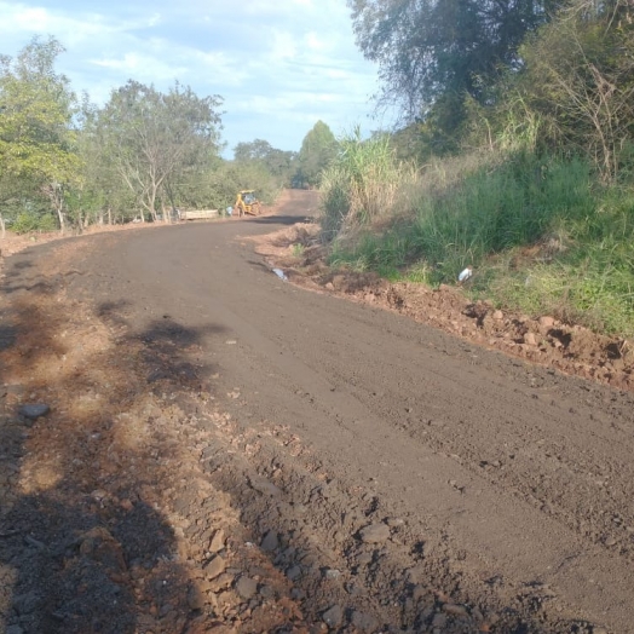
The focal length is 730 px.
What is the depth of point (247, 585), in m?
3.797
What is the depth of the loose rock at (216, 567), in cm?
399.6
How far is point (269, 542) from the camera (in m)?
4.258
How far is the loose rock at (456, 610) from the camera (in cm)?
356.8
